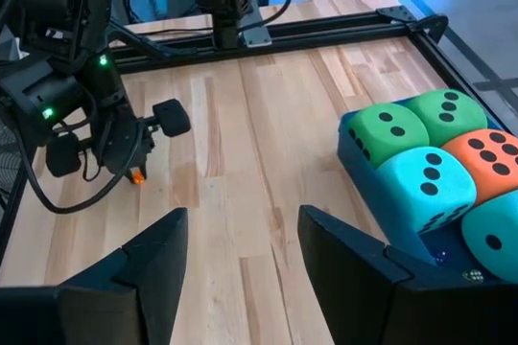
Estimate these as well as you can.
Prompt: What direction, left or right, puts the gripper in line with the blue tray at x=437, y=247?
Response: Right

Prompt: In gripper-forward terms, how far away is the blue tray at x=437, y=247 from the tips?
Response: 22.1 centimeters

